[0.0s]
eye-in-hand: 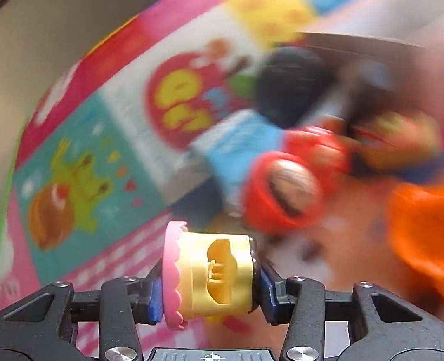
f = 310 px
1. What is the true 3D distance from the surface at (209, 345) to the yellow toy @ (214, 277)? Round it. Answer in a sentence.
The surface at (209, 345) and the yellow toy @ (214, 277) are 7 cm apart.
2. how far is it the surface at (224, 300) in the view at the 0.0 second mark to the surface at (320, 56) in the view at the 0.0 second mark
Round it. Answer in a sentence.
In the real scene, the surface at (224, 300) in the view at the 0.0 second mark and the surface at (320, 56) in the view at the 0.0 second mark are separated by 29 cm, point to point.
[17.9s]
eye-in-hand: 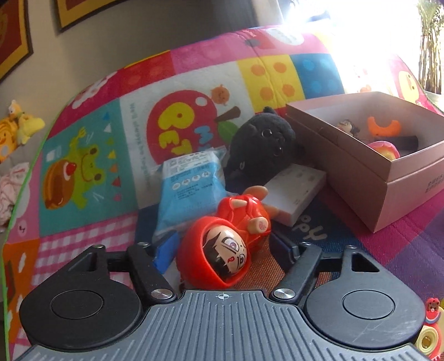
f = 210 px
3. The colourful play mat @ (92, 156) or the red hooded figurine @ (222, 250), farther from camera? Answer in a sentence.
Depth comparison of the colourful play mat @ (92, 156) and the red hooded figurine @ (222, 250): the farther is the colourful play mat.
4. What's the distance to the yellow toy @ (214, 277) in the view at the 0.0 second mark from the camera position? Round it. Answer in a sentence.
In camera coordinates, the yellow toy @ (214, 277) in the view at the 0.0 second mark has a depth of 12 cm.
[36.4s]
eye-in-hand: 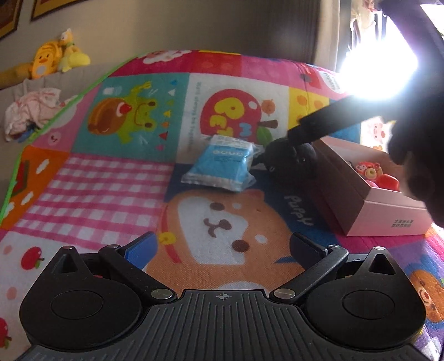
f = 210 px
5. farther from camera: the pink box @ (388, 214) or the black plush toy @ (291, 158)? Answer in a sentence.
Depth comparison of the pink box @ (388, 214) and the black plush toy @ (291, 158): the farther is the black plush toy.
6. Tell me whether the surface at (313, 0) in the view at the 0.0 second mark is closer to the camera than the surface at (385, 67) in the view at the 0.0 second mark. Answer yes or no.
No.
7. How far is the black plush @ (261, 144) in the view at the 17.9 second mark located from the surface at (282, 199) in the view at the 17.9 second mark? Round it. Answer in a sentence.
Going straight from the black plush @ (261, 144) in the view at the 17.9 second mark to the surface at (282, 199) in the view at the 17.9 second mark covers 6 cm.
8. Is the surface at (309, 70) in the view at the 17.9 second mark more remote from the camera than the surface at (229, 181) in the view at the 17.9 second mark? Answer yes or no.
Yes.
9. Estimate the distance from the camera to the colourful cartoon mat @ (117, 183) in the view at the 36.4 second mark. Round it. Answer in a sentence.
Seen from the camera, the colourful cartoon mat @ (117, 183) in the view at the 36.4 second mark lies at a depth of 26 cm.
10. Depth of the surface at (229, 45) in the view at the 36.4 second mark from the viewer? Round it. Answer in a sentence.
The camera is separated from the surface at (229, 45) in the view at the 36.4 second mark by 101 cm.
